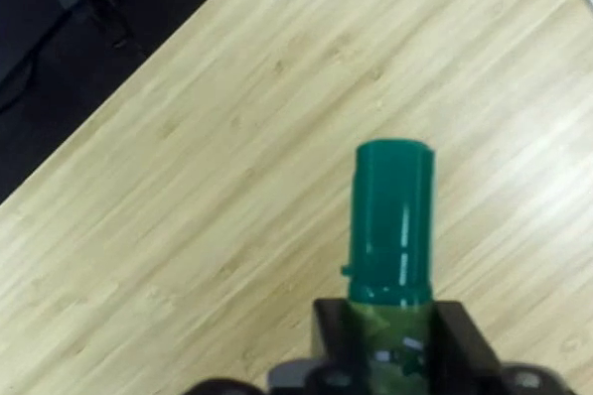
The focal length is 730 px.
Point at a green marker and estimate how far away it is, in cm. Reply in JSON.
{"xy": [393, 186], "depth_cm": 15.9}
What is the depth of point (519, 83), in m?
0.39
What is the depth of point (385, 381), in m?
0.15
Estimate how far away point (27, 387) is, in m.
0.46
